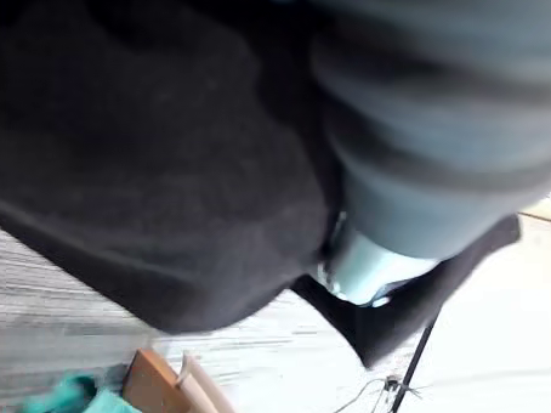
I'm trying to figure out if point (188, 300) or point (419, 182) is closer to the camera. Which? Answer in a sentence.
Depth-wise, of point (188, 300) and point (419, 182), the nearer is point (419, 182).

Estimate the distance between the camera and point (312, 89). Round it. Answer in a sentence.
The camera sees point (312, 89) at a depth of 0.08 meters.

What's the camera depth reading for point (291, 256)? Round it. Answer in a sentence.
Looking through the camera, point (291, 256) is about 0.10 meters away.

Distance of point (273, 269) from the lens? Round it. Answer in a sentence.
The image puts point (273, 269) at a depth of 0.10 meters.

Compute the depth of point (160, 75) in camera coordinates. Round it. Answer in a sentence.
The distance between the camera and point (160, 75) comes out to 0.08 meters.

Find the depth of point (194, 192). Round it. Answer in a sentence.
The image puts point (194, 192) at a depth of 0.08 meters.

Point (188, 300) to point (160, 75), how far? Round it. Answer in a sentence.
The direct distance between point (188, 300) and point (160, 75) works out to 0.06 meters.

